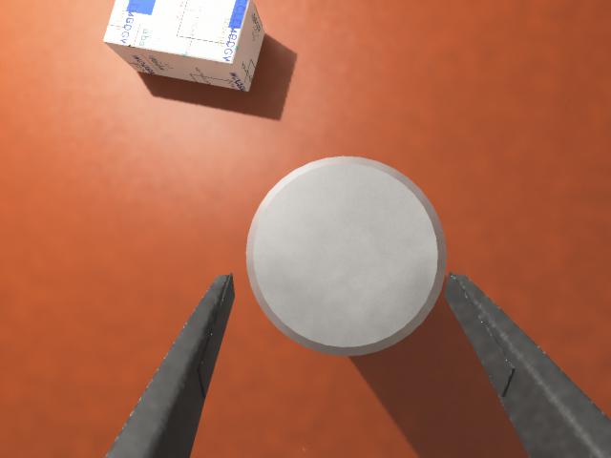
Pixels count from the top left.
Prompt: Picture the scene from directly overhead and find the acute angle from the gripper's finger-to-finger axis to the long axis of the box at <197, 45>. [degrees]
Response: 15

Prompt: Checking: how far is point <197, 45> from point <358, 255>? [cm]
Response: 18.4

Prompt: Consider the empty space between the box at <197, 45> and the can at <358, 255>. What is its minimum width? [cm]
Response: 10.3

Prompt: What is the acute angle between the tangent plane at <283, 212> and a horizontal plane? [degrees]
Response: 0

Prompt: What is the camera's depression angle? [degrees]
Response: 80

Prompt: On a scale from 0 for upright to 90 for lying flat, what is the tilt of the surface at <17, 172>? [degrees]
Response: 90

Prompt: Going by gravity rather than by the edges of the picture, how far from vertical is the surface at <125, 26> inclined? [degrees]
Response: 90

